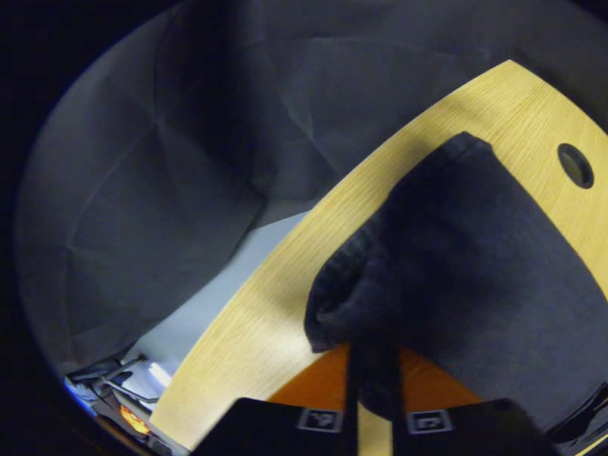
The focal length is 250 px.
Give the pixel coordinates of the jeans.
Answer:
[466, 271]

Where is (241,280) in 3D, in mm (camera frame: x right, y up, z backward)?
(-294, -257, -1049)

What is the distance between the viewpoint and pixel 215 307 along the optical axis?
106.1cm

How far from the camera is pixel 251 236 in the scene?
106.4cm

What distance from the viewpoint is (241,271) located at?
1.055 meters

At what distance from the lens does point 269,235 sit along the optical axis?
3.444 ft

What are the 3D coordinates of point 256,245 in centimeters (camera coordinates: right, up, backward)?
(-21.3, -8.1, -105.6)

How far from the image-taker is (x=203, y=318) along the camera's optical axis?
1.065 metres

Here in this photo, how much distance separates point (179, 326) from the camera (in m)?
1.078

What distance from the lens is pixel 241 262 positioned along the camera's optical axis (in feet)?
3.478

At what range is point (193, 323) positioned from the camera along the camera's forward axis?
3.516 ft
